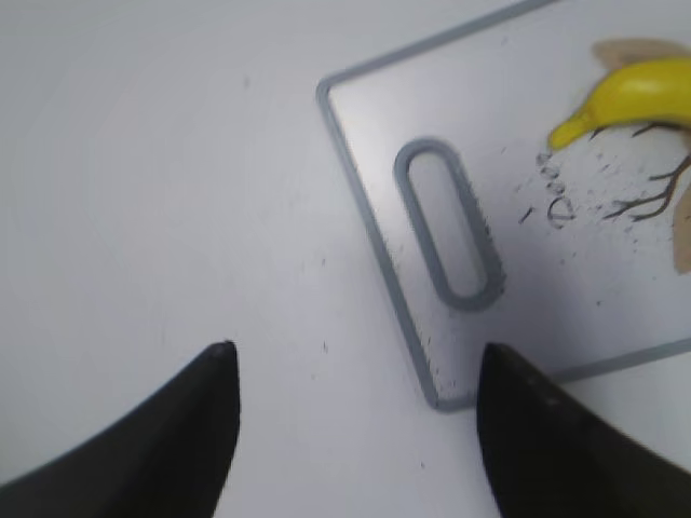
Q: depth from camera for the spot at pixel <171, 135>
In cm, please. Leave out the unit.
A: 34.2
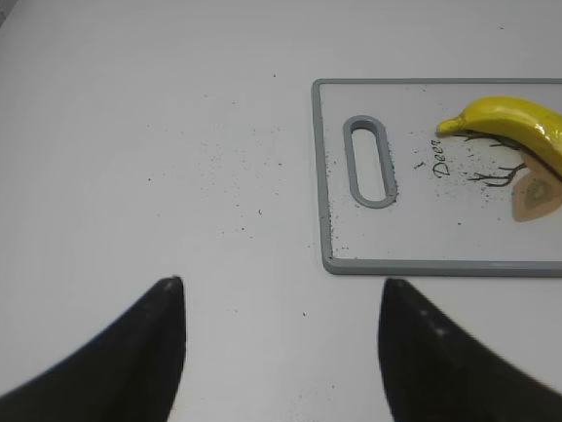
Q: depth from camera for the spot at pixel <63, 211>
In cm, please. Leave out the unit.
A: 41.0
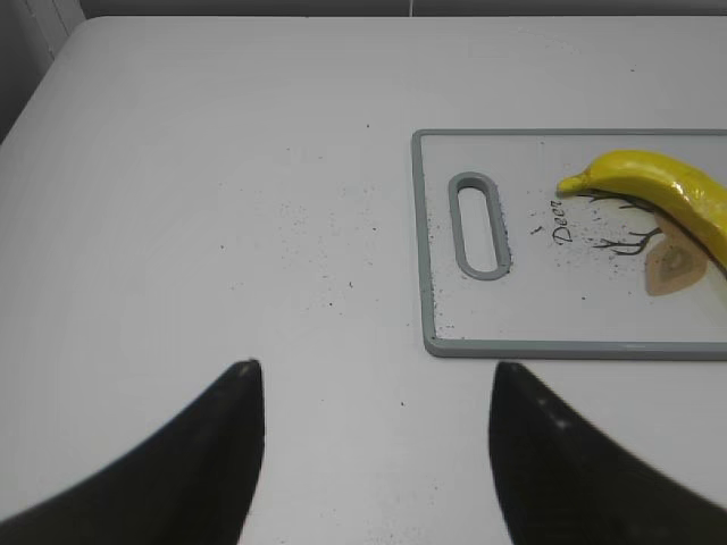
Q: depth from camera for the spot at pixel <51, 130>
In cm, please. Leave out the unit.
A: 52.1
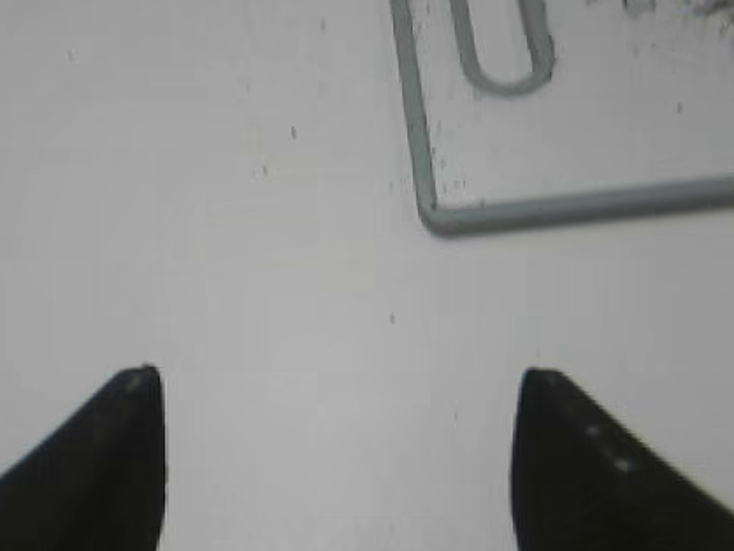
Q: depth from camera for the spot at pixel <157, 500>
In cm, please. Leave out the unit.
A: 11.9
